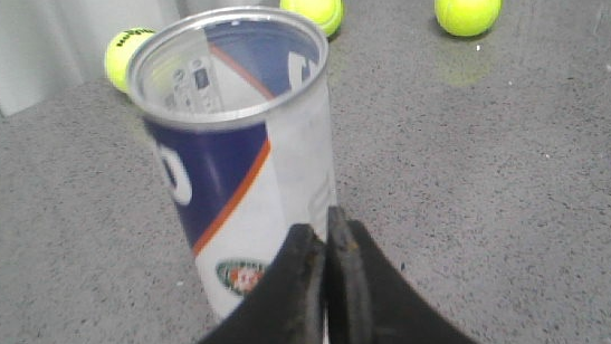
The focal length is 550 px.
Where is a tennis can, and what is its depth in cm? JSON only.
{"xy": [229, 83], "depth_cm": 24.5}
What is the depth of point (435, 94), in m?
0.51
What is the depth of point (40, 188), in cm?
46.9
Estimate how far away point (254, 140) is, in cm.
18.6
